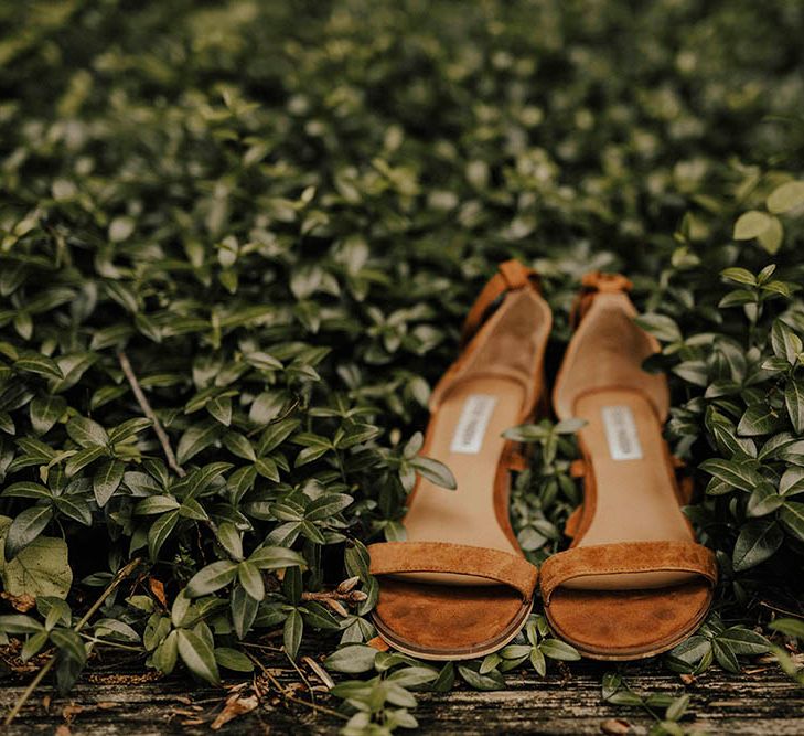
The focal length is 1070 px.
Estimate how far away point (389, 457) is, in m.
0.57
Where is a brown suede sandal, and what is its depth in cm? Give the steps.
Position in the image: (471, 522)
Opposite edges: (435, 658), (517, 264)
Size in the image = √((517 − 435)² + (658 − 264)²) = 402 px
Actual size ≈ 22.4 cm
Distance from the camera = focal length × actual size / size in the image = 1070 × 22.4 / 402 = 59.6 cm
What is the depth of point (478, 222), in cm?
73.5
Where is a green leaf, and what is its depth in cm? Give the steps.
Position in the image: (733, 472)
Opposite edges: (700, 464), (762, 481)
Size in the image = √((762 − 700)² + (481 − 464)²) = 64 px
Actual size ≈ 3.2 cm
Distance from the camera = focal length × actual size / size in the image = 1070 × 3.2 / 64 = 53.5 cm
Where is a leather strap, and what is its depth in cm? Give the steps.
Position in the image: (626, 562)
Opposite edges: (540, 571), (713, 555)
Size in the image = √((713 − 540)² + (571 − 555)²) = 174 px
Actual size ≈ 8.5 cm
Distance from the camera = focal length × actual size / size in the image = 1070 × 8.5 / 174 = 52.3 cm
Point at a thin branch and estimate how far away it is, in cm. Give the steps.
Position in the image: (150, 414)
Opposite edges: (119, 352), (182, 477)
Size in the image = √((182 − 119)² + (477 − 352)²) = 140 px
Actual size ≈ 7.9 cm
Distance from the camera = focal length × actual size / size in the image = 1070 × 7.9 / 140 = 60.4 cm
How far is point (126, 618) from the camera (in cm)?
53.1
